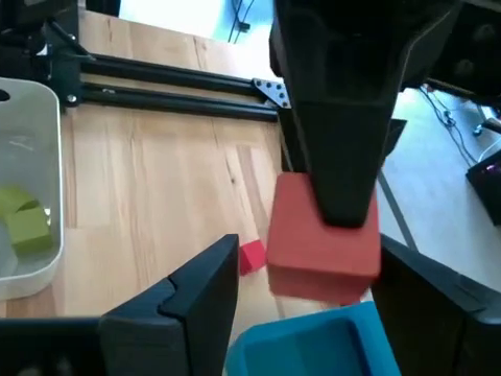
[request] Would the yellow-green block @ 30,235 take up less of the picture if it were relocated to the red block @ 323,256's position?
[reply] no
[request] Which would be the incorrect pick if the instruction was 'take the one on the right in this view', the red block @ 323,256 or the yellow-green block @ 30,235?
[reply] the yellow-green block
